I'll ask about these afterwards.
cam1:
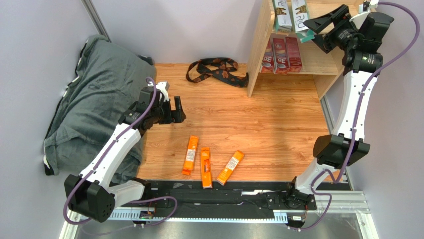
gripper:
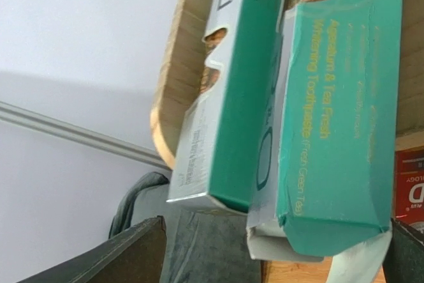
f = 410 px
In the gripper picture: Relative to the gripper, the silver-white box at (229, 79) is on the left.
